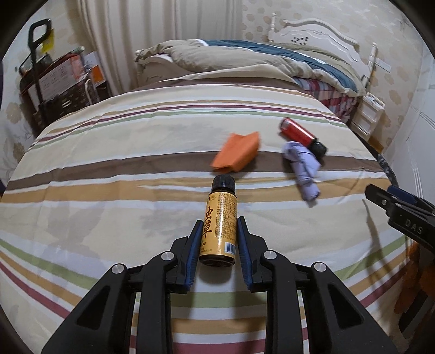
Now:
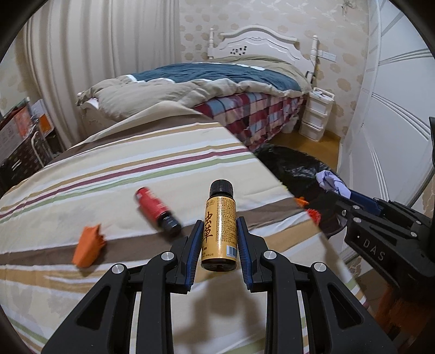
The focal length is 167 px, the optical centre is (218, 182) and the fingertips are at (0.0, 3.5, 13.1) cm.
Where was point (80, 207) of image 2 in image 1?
[201, 123]
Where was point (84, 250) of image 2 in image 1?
[240, 152]
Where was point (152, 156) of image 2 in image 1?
[269, 101]
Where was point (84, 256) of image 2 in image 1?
[241, 158]
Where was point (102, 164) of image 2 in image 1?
[214, 96]
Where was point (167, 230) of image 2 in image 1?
[318, 153]
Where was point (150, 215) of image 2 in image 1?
[300, 139]
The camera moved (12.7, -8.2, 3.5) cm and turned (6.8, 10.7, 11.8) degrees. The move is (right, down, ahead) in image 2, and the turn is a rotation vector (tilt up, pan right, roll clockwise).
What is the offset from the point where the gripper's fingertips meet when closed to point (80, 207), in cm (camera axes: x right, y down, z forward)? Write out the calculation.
Same point in image 1: (201, 123)
Lens distortion: too large to triangulate
Depth: about 18.2 cm
Right of the camera: about -20.4 cm
Down from the camera: about 3.6 cm
From the fingertips = (right, down, depth) - fingertips = (-20.4, 3.6, 18.2) - (0.0, 3.5, 13.1) = (-20.4, 0.1, 5.1) cm
Between the fingers? no
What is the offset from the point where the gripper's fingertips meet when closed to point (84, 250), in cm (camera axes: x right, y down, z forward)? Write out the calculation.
Same point in image 1: (240, 152)
Lens distortion: too large to triangulate
Depth: about 12.1 cm
Right of the camera: about -14.0 cm
Down from the camera: about 7.0 cm
From the fingertips = (right, down, depth) - fingertips = (-14.0, 7.0, 12.1) - (0.0, 3.5, 13.1) = (-14.0, 3.5, -1.0) cm
Between the fingers? no
